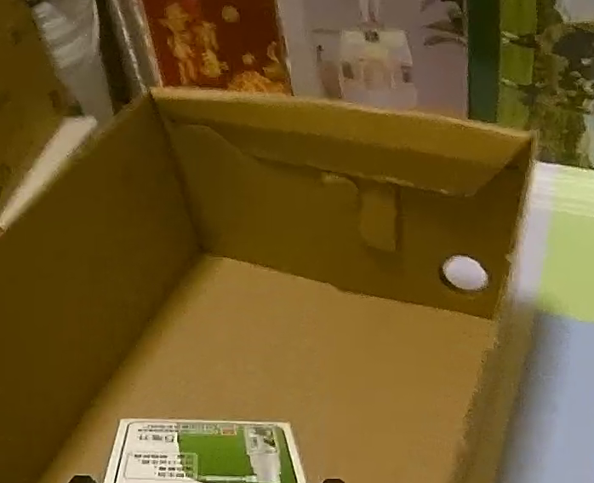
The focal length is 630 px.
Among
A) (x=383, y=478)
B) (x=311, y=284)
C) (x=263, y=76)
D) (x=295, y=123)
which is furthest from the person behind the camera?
(x=263, y=76)

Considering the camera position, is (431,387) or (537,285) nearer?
(431,387)

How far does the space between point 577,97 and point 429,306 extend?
7.78 inches

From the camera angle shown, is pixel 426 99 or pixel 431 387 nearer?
pixel 431 387

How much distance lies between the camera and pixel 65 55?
134.4 cm

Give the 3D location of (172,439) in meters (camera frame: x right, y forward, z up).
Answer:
(-0.027, 0.131, -0.043)

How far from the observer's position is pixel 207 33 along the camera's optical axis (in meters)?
0.48

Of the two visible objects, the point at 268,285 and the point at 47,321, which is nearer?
the point at 47,321

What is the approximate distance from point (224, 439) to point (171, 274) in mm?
276

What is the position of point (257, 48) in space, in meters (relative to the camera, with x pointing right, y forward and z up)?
(-0.028, 0.489, 0.155)

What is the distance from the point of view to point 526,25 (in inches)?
15.65

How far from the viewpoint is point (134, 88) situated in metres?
1.64

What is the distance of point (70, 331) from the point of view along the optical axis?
31.9cm

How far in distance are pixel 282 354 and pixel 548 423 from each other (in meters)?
0.16

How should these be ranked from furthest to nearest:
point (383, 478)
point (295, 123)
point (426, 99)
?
1. point (426, 99)
2. point (295, 123)
3. point (383, 478)

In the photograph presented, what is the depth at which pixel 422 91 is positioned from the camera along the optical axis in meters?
0.46

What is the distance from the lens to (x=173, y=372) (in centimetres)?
35.9

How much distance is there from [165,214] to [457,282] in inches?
7.02

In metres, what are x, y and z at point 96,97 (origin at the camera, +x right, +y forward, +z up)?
(-0.489, 1.506, 0.371)

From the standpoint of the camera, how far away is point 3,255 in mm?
269

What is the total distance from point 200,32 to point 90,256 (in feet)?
0.77

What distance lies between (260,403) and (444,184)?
152mm

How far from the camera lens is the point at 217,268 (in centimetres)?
41.6
